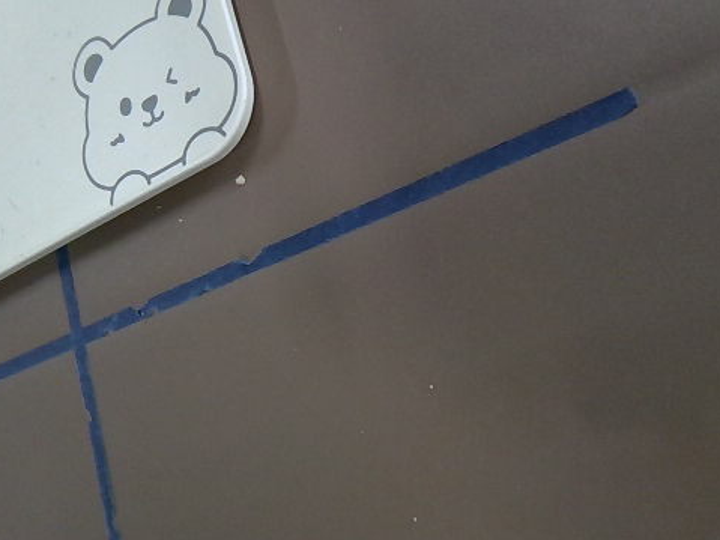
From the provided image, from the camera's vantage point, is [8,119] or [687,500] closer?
[687,500]

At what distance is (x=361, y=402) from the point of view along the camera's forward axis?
315 millimetres

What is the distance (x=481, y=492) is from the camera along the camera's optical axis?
285 millimetres

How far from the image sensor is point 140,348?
383 mm

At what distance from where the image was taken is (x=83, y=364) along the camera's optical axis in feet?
1.328

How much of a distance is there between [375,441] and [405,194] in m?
0.111

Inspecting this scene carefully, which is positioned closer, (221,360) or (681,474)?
(681,474)

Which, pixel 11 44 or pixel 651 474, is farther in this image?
pixel 11 44

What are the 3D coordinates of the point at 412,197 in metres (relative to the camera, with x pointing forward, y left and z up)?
(0.306, -0.023, 0.032)

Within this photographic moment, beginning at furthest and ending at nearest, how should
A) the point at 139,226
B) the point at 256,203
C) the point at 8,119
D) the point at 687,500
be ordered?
1. the point at 8,119
2. the point at 139,226
3. the point at 256,203
4. the point at 687,500

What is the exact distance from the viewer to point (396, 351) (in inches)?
12.09

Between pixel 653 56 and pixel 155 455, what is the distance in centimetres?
30.6

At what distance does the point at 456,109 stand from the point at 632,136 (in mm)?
75

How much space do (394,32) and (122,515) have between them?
0.949 feet

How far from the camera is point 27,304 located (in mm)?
432

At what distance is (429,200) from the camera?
0.302 metres

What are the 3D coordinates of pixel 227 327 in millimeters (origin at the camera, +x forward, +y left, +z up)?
(355, 67, -29)

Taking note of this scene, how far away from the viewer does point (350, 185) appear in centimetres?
32.2

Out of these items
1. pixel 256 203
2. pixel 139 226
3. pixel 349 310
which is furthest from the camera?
pixel 139 226

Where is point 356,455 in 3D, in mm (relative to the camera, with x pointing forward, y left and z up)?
(315, 1, -83)

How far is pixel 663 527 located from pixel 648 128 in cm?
14.8

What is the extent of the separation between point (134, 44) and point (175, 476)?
0.235 metres

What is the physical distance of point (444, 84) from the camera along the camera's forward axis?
301mm
